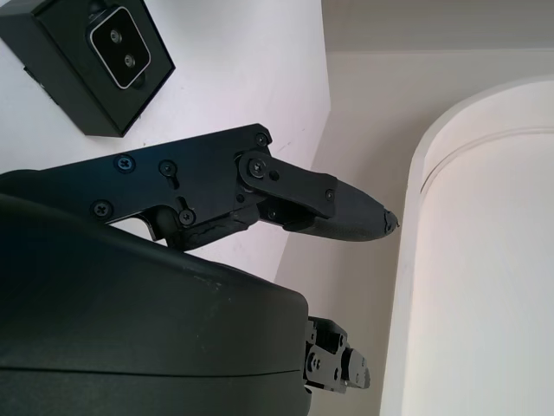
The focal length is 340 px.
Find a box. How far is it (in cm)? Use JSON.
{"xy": [86, 64], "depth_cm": 21.3}
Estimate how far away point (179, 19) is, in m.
0.34
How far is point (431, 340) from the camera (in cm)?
82.4
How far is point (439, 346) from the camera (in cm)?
81.1
